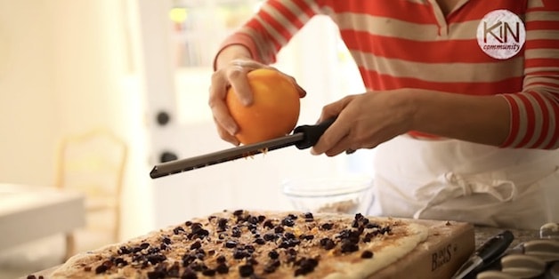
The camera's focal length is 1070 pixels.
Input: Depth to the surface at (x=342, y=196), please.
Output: 281.1 cm, roughly.
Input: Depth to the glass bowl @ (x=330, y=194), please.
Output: 280.5 cm, roughly.
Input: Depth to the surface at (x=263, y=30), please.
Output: 299.6 cm, roughly.
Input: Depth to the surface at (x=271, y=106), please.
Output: 238.7 cm, roughly.
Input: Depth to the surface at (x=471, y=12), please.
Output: 272.0 cm, roughly.
